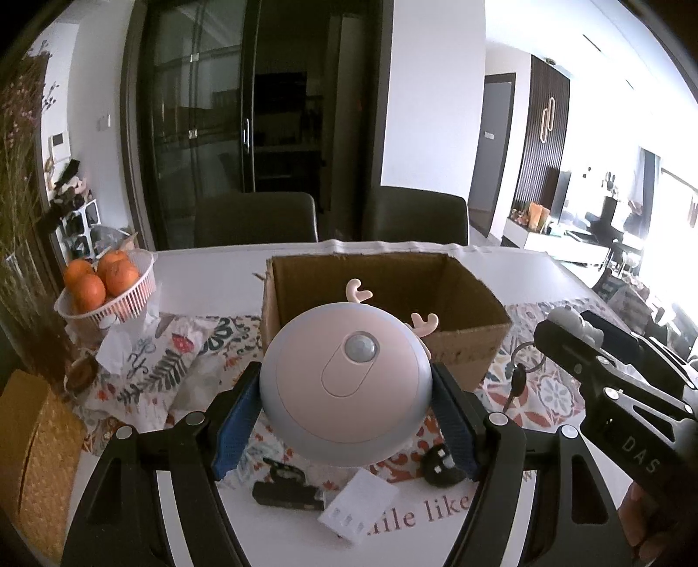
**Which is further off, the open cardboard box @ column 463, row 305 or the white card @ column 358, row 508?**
The open cardboard box is more distant.

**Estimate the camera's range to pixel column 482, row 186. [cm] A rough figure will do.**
Close to 321 centimetres.

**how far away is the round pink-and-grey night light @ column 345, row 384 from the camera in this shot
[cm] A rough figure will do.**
Somewhere near 9 centimetres.

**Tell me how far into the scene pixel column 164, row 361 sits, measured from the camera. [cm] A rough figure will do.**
It's about 28 centimetres away.

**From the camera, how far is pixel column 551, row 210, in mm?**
2389 millimetres from the camera.

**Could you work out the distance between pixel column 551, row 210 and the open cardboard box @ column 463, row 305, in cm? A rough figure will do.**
It's about 327 centimetres.

